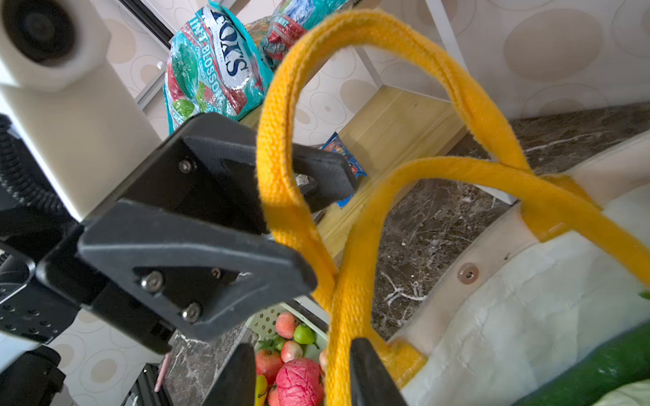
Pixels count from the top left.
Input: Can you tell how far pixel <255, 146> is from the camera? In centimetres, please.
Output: 11.4
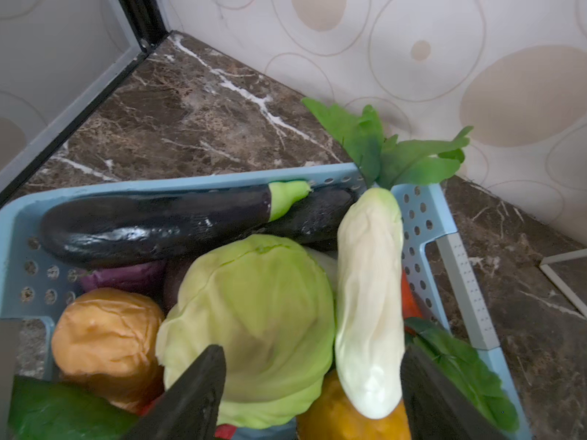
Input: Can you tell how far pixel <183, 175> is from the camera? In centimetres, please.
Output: 26.3
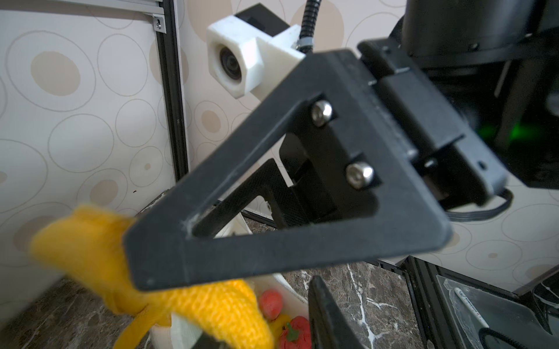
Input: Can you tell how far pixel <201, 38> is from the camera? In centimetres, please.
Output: 43.2
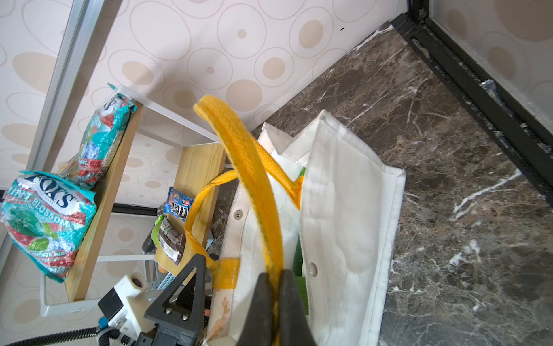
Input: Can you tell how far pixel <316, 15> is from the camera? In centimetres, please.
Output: 41.4
